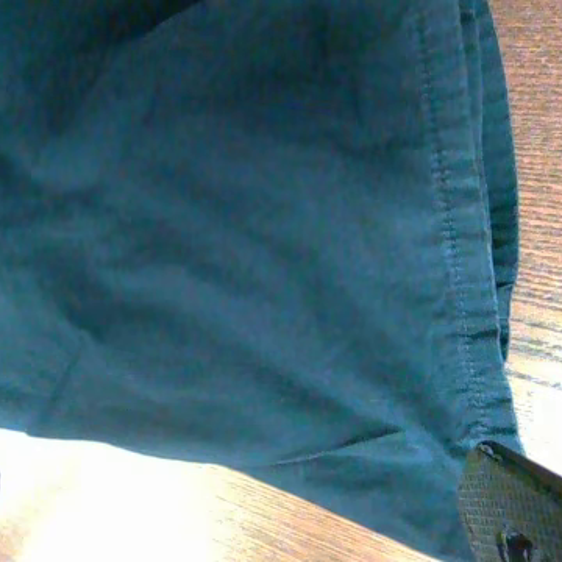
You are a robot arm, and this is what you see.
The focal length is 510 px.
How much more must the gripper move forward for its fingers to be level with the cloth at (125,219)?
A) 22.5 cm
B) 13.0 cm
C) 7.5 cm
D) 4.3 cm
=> B) 13.0 cm
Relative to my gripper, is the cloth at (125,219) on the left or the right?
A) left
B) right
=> A) left
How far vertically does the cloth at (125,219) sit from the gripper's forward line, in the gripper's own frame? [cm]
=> 0.6 cm up
